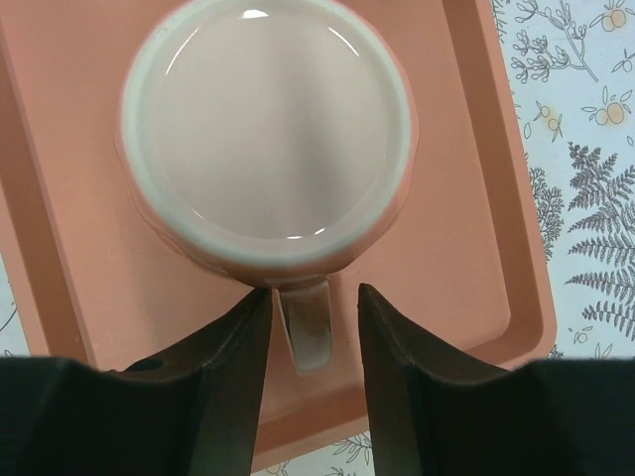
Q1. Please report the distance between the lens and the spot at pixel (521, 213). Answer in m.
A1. 0.185 m.

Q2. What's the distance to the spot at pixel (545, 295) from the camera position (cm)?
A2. 18.6 cm.

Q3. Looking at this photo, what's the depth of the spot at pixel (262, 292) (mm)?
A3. 131 mm.

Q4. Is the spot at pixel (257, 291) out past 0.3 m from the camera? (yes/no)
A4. No.

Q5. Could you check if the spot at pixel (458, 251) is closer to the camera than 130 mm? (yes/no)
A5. No.

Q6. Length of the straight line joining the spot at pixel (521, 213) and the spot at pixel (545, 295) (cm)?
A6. 4.1 cm.

